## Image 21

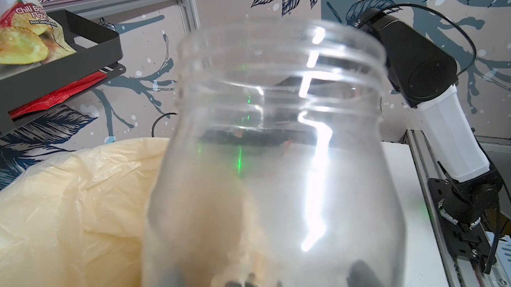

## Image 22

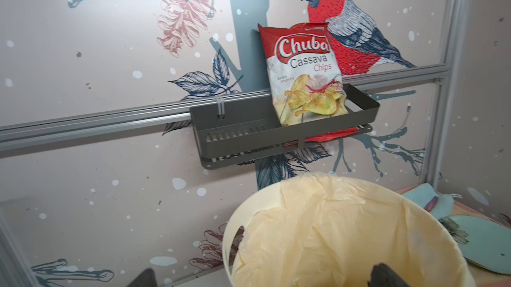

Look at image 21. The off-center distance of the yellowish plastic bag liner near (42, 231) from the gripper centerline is 23.0cm to the left.
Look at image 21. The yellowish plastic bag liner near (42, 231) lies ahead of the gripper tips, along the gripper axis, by 11.6cm.
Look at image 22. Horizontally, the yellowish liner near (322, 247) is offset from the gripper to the right.
